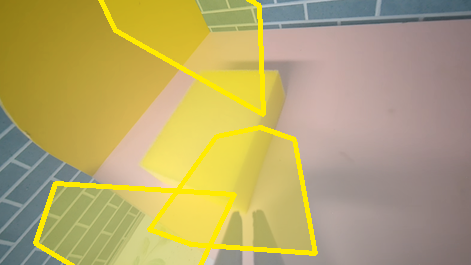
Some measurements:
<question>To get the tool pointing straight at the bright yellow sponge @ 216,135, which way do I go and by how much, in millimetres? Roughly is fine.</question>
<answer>left by 15 mm; up by 18 mm</answer>
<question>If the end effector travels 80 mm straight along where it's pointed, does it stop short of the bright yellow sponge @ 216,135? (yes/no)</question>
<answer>no</answer>
